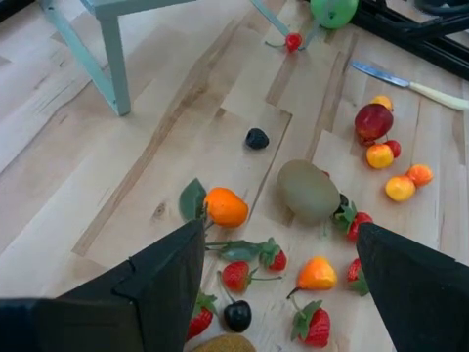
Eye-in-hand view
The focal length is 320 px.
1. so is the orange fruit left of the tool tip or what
yep
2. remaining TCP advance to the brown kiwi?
20.1 cm
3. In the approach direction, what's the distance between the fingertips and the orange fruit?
16.4 cm
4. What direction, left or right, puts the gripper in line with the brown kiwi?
right
